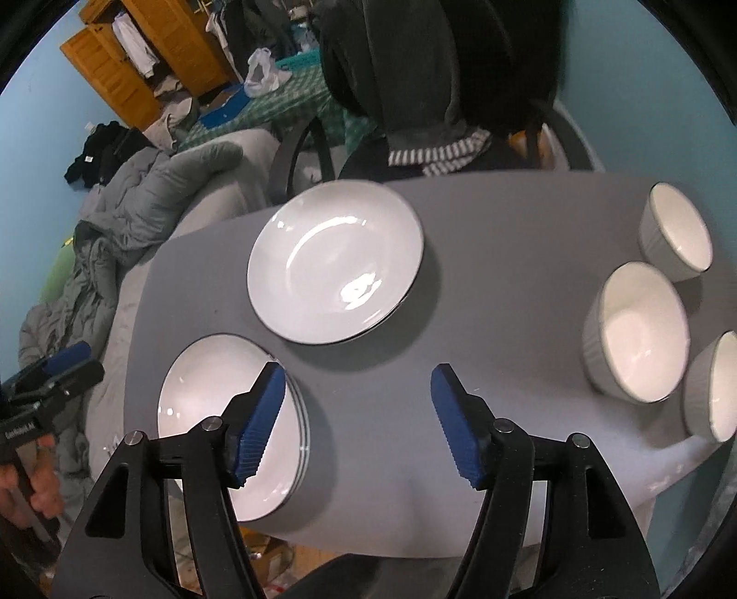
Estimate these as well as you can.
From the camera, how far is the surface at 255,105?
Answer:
~122.5 cm
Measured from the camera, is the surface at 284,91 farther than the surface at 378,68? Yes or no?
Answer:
Yes
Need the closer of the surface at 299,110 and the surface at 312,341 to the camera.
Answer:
The surface at 312,341
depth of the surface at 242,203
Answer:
~89.2 cm
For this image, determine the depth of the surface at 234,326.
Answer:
~30.1 cm
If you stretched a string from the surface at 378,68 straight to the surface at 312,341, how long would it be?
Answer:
~62.6 cm
